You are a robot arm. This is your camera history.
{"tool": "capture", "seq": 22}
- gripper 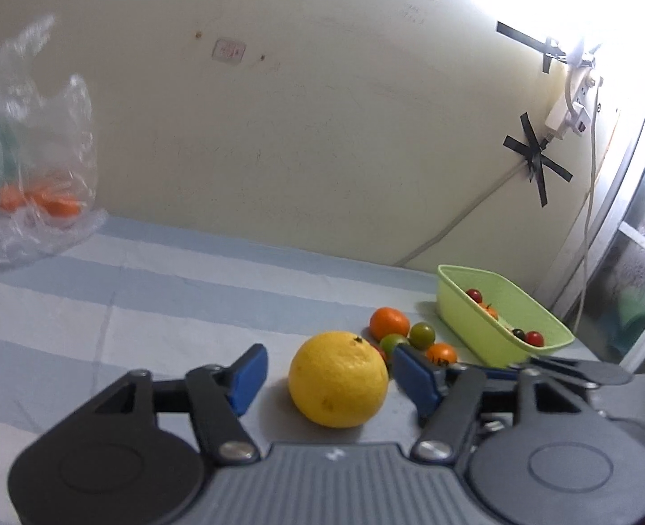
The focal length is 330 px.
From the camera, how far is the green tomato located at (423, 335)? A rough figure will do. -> 304 millimeters
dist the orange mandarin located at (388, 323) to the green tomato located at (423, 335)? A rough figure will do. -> 40 millimeters
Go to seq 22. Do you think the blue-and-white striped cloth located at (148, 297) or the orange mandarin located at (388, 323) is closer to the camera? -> the blue-and-white striped cloth
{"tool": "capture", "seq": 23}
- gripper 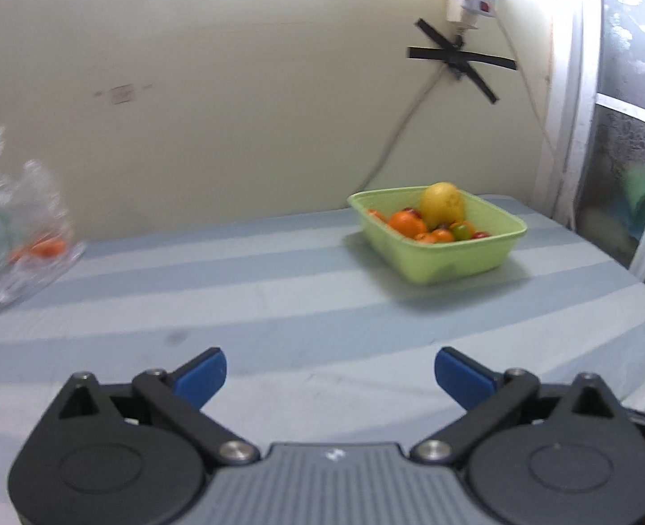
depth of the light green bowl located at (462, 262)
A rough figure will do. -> 308 millimeters
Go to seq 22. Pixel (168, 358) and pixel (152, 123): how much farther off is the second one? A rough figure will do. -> 111 millimeters
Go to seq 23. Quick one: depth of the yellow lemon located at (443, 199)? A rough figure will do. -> 395 millimeters
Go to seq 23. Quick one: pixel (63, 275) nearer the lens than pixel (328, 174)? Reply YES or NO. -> YES
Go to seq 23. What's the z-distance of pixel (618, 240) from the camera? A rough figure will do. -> 461 millimeters
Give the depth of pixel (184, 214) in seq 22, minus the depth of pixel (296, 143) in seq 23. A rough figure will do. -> -82 millimeters
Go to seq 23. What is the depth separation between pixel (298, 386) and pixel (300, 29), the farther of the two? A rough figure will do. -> 147 millimeters
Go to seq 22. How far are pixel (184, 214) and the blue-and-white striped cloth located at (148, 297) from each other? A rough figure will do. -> 160 millimeters
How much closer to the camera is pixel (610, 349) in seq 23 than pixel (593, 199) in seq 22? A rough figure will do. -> 328 millimeters
